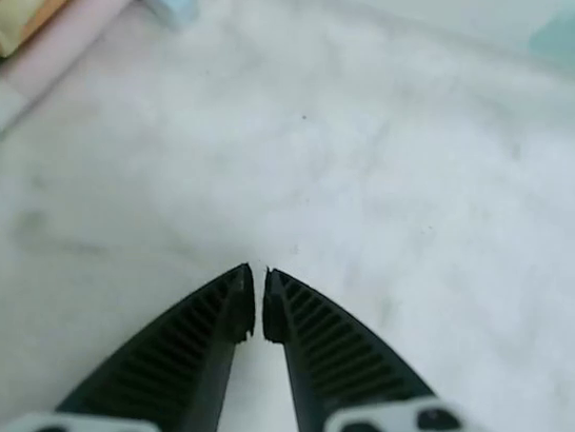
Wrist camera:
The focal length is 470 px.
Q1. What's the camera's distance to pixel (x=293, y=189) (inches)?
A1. 5.5

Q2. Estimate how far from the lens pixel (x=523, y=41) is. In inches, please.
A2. 5.8

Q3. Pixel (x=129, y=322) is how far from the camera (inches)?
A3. 5.3

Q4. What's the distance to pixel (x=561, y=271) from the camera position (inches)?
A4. 5.5

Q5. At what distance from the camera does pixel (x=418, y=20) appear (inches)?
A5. 5.8

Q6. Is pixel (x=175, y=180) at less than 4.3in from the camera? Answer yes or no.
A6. No.

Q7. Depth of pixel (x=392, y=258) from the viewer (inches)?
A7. 5.5

